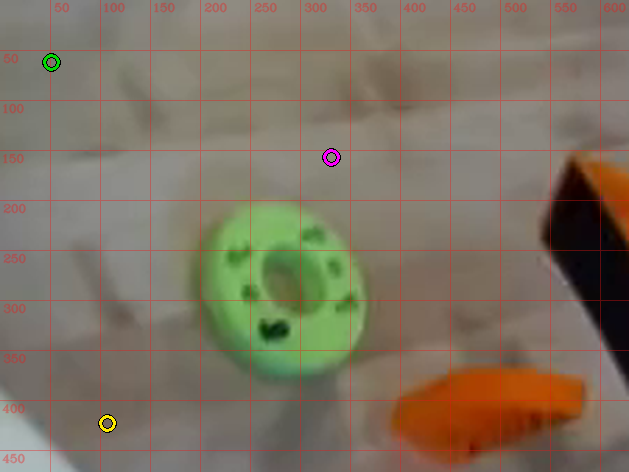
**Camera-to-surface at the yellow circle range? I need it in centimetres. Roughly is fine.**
46

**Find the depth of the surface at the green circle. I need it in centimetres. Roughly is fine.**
55

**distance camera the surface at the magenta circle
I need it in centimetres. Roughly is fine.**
63

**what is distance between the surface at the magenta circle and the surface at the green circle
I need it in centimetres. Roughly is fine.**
18

